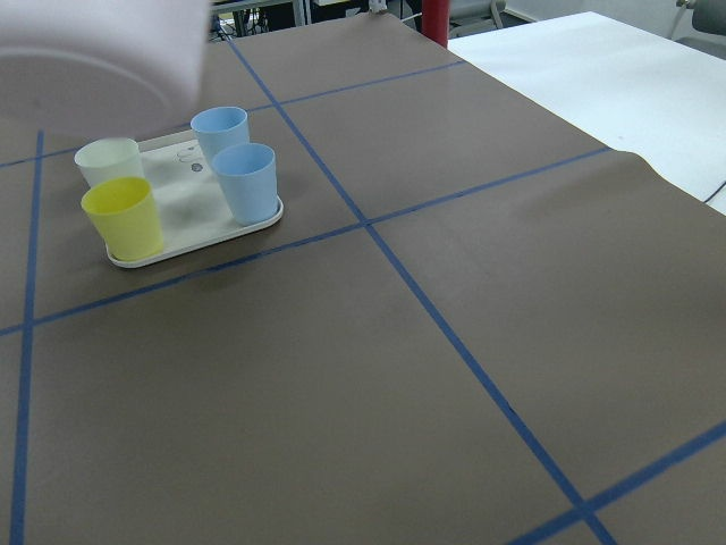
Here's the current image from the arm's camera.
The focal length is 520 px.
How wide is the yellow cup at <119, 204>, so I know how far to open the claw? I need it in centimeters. approximately 6.5 centimeters
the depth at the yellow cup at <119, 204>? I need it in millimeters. approximately 624 millimeters
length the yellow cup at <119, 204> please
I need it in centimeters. approximately 9.8 centimeters
